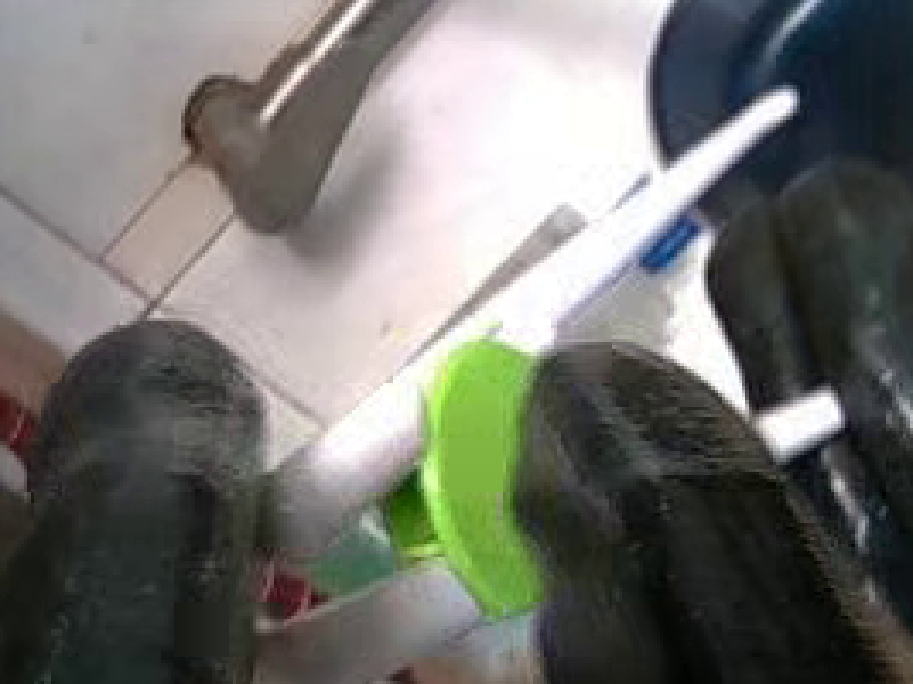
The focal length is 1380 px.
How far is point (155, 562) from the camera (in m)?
0.071
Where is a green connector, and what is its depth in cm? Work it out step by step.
Position in the image: (473, 477)
Edges: (463, 344), (467, 590)
Span in pixels = √((467 - 463)² + (590 - 344)²) = 246 px
Actual span ≈ 2.1 cm
Distance = focal length × actual span / span in pixels = 1380 × 2.1 / 246 = 11.8 cm
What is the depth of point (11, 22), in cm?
47.3
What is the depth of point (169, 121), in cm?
50.4
